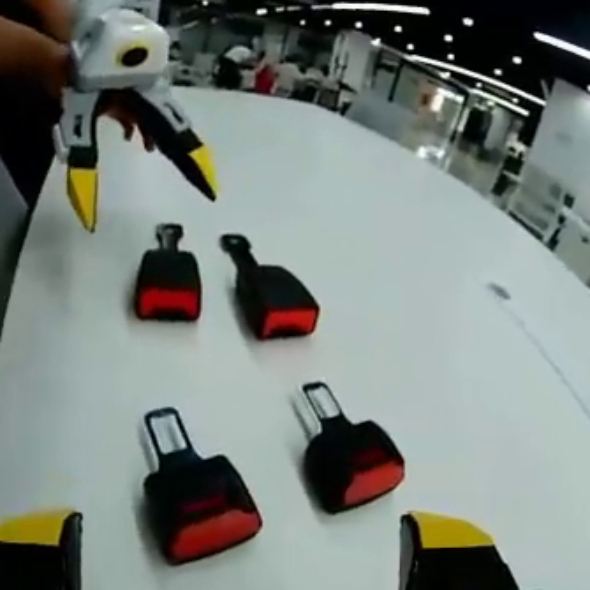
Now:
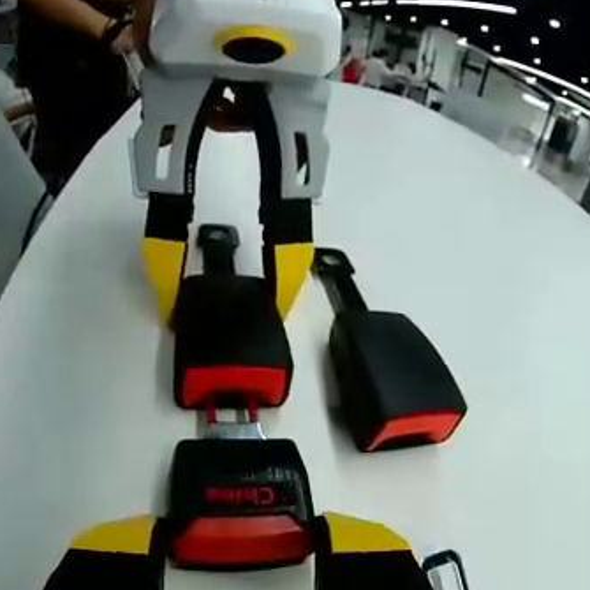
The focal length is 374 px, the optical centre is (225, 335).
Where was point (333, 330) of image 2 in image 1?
[238, 279]
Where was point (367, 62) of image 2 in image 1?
[280, 67]
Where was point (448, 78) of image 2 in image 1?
[360, 78]
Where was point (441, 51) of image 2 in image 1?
[354, 53]
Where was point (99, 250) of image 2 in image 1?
[77, 243]
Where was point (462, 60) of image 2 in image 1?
[375, 60]
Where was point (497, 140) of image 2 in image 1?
[398, 135]
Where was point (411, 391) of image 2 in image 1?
[282, 299]
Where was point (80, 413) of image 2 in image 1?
[88, 332]
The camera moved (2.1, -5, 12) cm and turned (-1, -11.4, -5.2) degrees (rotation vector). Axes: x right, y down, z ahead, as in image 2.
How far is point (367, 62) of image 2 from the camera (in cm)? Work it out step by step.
Match in image 1: (280, 67)
Lens distortion: too large to triangulate
Depth ≈ 379.7 cm
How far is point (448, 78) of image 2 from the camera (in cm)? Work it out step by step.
Match in image 1: (360, 78)
Lens distortion: too large to triangulate
Depth ≈ 382.4 cm
